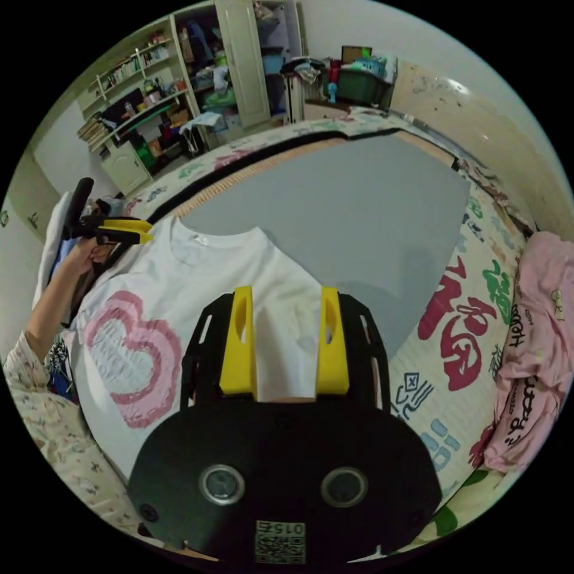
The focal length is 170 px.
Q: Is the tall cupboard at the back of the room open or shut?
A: Open
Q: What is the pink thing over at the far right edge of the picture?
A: It looks like a pink piece of clothing or fabric with dark lettering on it.
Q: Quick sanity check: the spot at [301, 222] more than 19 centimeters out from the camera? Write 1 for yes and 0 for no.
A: 1
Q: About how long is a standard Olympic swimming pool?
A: 50 metres
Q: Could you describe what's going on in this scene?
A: A white t-shirt with a pink heart is laid out on a flat grey surface, on top of a patterned cover that looks like bedding. Black and yellow grippers are near the shirt, one in the foreground and one by a person's hand on the left. Behind it all is a cluttered room with shelves of books and a cupboard full of things.
